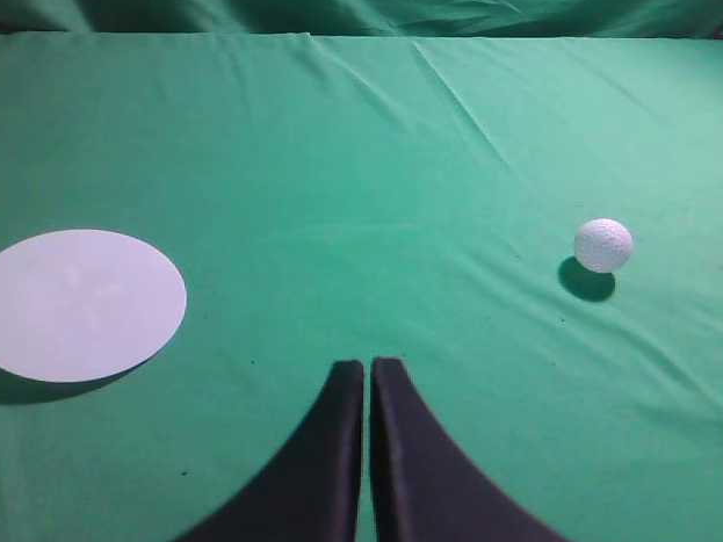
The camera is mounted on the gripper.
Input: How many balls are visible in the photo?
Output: One ball.
Input: What's the depth to the ball at [604, 245] in centimeters? Roughly is fine.
Output: 40
Input: What's the camera's distance to the plate at [81, 303] in centimeters? Roughly is fine.
Output: 34
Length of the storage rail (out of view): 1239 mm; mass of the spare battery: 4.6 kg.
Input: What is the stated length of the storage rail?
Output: The stated length of the storage rail is 1239 mm.
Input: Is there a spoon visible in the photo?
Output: No, there is not.
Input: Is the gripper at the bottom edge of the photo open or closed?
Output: The gripper appears to be closed, with only a very narrow gap between its two fingers.
